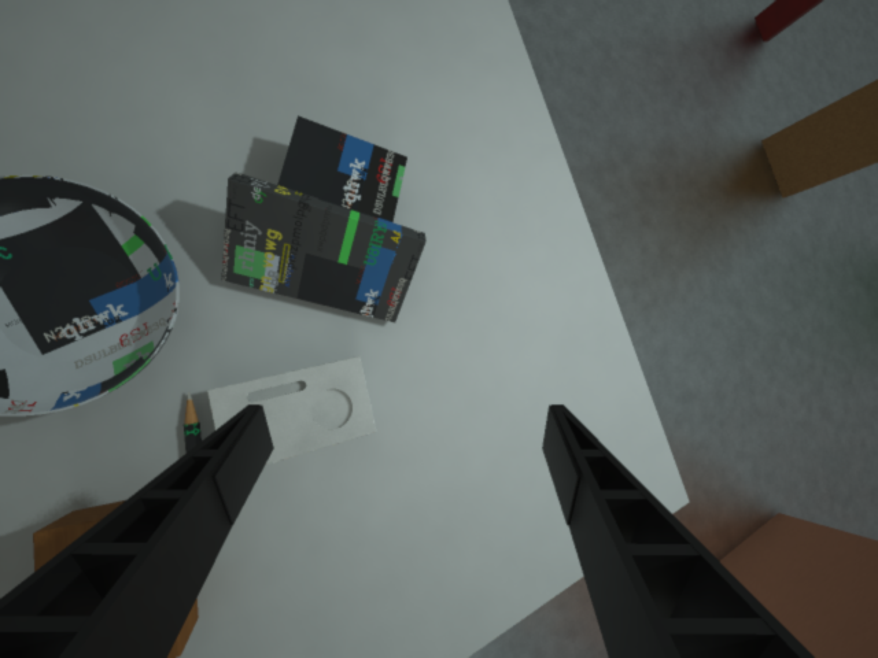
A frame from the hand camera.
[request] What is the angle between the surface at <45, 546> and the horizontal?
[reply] Approx. 0 deg
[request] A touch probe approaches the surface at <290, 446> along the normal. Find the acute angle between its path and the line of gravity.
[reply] Approx. 0 deg
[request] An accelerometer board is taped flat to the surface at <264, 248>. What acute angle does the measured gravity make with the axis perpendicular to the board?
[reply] Approx. 45 deg
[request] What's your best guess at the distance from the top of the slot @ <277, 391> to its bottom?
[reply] Approx. 5 millimetres
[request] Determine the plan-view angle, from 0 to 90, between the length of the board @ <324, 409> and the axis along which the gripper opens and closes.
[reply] Approx. 14 deg
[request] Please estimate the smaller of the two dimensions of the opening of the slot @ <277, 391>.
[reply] Approx. 7 millimetres
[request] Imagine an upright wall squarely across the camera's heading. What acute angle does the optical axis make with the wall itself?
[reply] Approx. 20 deg
